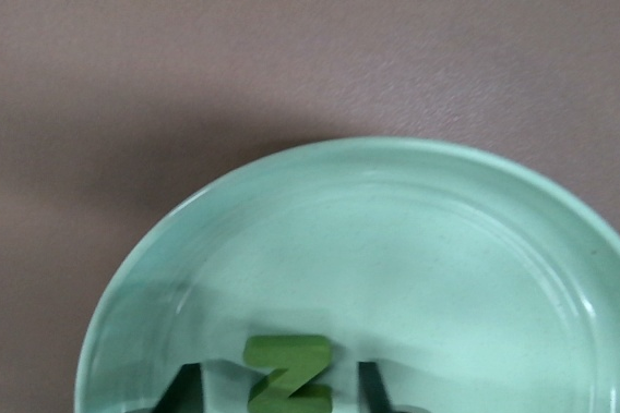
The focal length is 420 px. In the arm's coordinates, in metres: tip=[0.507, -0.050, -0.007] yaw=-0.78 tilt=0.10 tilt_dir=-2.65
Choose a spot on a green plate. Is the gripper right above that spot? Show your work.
Green plate: pixel (458, 238)
Where the gripper would land: (279, 381)
Error right in the image: about 0.064 m
Error up in the image: about 0.059 m
Image right, in the arm's axes = (cos(yaw), sin(yaw)) = (cos(-0.78), sin(-0.78)) = (0.711, -0.703)
Image up, in the arm's axes = (-sin(yaw), cos(yaw)) = (0.703, 0.711)
Move = error right * image right + error up * image up = 0.064 * (0.711, -0.703) + 0.059 * (0.703, 0.711) = (0.087, -0.003) m
New position = tip + move = (0.507, -0.050) + (0.087, -0.003) = (0.594, -0.053) m
Length of the move = sqrt(0.087^2 + (-0.003)^2) = 0.087 m
Lined up (within 0.02 m)? 0.087 >= 0.02, so no
